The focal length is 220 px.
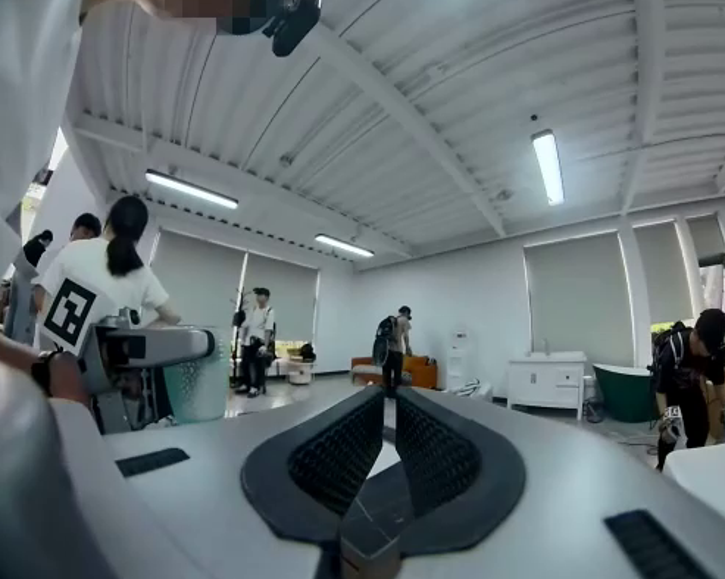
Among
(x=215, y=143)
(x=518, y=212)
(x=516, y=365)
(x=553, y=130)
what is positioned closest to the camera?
(x=553, y=130)

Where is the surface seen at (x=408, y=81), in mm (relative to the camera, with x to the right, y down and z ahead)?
(283, -1498, 1198)

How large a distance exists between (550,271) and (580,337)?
3.544 ft

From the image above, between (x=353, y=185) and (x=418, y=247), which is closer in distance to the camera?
(x=353, y=185)

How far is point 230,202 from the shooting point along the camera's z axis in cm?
244.5

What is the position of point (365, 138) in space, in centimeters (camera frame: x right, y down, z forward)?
(-0.4, -138.5, 179.6)

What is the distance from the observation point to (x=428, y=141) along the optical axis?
154.9 centimetres

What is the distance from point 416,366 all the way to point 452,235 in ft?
7.820

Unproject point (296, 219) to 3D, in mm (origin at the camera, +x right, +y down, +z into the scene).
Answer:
(-1120, -1149, 3572)

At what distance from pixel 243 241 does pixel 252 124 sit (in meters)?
2.791

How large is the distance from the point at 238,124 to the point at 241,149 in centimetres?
35.3

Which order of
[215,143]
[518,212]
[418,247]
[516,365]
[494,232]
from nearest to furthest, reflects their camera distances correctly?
[215,143]
[516,365]
[518,212]
[494,232]
[418,247]

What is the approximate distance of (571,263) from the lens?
7.948 ft

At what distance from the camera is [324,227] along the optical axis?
12.433ft

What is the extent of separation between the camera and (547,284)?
8.747 feet

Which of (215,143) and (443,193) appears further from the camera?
(443,193)

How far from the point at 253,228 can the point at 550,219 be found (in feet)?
16.542

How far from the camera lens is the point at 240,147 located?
1945 millimetres

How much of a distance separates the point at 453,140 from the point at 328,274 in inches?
156.98

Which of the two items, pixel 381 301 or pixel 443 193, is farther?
pixel 381 301

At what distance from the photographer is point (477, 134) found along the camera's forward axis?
1.552m

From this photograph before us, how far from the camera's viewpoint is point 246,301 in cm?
409.1

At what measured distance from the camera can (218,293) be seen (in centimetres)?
383.6
